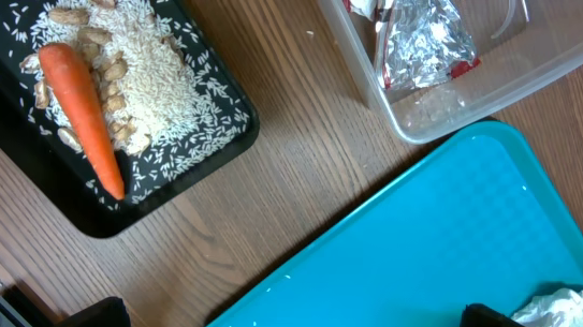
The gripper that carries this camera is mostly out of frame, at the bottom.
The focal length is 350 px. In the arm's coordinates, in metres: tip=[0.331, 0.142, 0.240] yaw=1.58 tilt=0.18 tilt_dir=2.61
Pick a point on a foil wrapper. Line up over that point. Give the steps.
Foil wrapper: at (423, 44)
Going straight down, the gripper lands at: (270, 150)
Gap right in the picture ≈ 0.124 m
Gap up in the picture ≈ 0.094 m
Picture right, in the arm's axes = (cos(yaw), sin(yaw)) = (cos(1.58), sin(1.58)) = (-0.009, 1.000)
Picture up, in the arm's axes = (-sin(yaw), cos(yaw)) = (-1.000, -0.009)
Move = gap right × picture right + gap up × picture up = 0.124 × (-0.009, 1.000) + 0.094 × (-1.000, -0.009) = (-0.095, 0.123) m
New position = tip + move = (0.331, 0.142) + (-0.095, 0.123) = (0.236, 0.265) m
Length of the move = √((-0.095)² + 0.123²) = 0.155 m
Lined up already (within 0.02 m)? 0.155 ≥ 0.02, so no
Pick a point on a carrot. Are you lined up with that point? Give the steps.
Carrot: at (81, 112)
Going straight down, the gripper lands at: (270, 150)
Gap right in the picture ≈ -0.152 m
Gap up in the picture ≈ 0.038 m
Picture right, in the arm's axes = (cos(yaw), sin(yaw)) = (cos(1.58), sin(1.58)) = (-0.009, 1.000)
Picture up, in the arm's axes = (-sin(yaw), cos(yaw)) = (-1.000, -0.009)
Move = gap right × picture right + gap up × picture up = -0.152 × (-0.009, 1.000) + 0.038 × (-1.000, -0.009) = (-0.037, -0.152) m
New position = tip + move = (0.331, 0.142) + (-0.037, -0.152) = (0.294, -0.010) m
Length of the move = √((-0.037)² + (-0.152)²) = 0.156 m
Lined up (within 0.02 m)? 0.156 ≥ 0.02, so no
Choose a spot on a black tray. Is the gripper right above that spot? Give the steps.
Black tray: at (220, 140)
Going straight down, the gripper lands at: (270, 150)
Gap right in the picture ≈ -0.046 m
Gap up in the picture ≈ 0.010 m
Picture right, in the arm's axes = (cos(yaw), sin(yaw)) = (cos(1.58), sin(1.58)) = (-0.009, 1.000)
Picture up, in the arm's axes = (-sin(yaw), cos(yaw)) = (-1.000, -0.009)
Move = gap right × picture right + gap up × picture up = -0.046 × (-0.009, 1.000) + 0.010 × (-1.000, -0.009) = (-0.010, -0.046) m
New position = tip + move = (0.331, 0.142) + (-0.010, -0.046) = (0.321, 0.096) m
Length of the move = √((-0.010)² + (-0.046)²) = 0.047 m
Lined up (within 0.02 m)? 0.047 ≥ 0.02, so no
